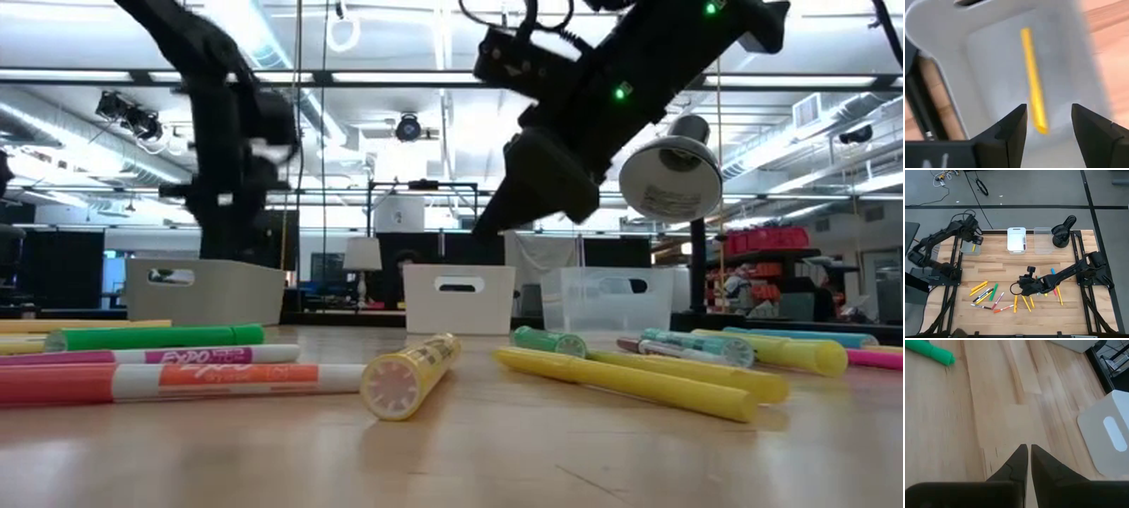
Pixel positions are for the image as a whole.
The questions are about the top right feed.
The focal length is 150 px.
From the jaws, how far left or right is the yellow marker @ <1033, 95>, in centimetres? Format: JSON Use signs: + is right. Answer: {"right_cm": -1.5}
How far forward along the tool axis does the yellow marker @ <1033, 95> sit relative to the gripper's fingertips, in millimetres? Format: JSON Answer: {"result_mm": 83}
